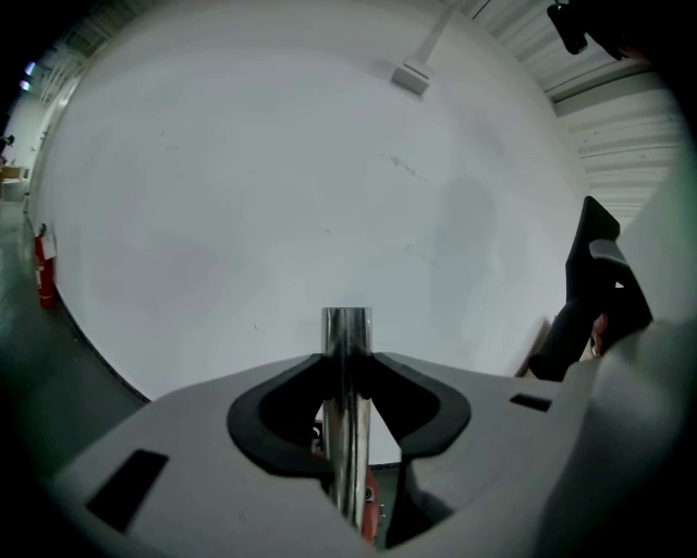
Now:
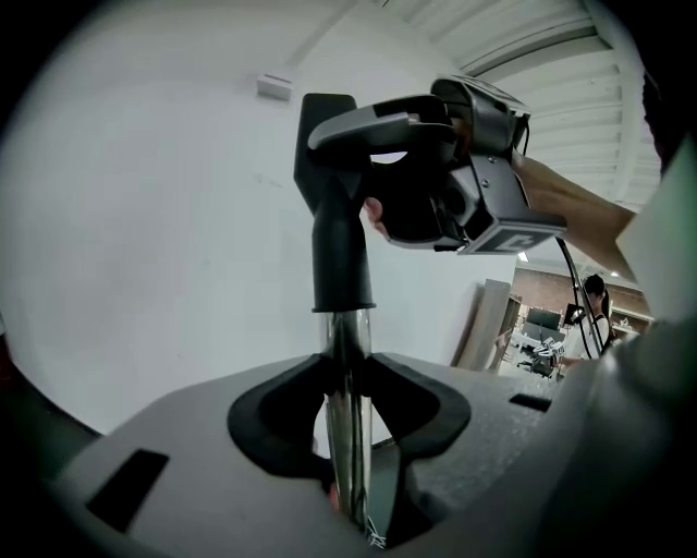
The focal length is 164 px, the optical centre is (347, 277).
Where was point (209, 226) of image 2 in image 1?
[338, 192]
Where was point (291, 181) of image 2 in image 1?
[424, 171]
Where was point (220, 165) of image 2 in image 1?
[358, 135]
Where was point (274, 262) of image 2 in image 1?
[396, 247]
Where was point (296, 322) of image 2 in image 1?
[397, 315]
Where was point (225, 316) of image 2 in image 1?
[329, 292]
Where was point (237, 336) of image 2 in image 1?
hidden
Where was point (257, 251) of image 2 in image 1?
[382, 231]
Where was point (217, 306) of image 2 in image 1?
[323, 279]
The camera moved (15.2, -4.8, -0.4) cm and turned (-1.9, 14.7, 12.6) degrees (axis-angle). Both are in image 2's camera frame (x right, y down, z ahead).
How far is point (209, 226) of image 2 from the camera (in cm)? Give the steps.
In image 1: (338, 192)
Lens distortion: too large to triangulate
Depth by eye: about 26.1 cm
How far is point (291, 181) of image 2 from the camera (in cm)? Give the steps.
In image 1: (424, 171)
Lens distortion: too large to triangulate
Depth by eye: about 31.6 cm
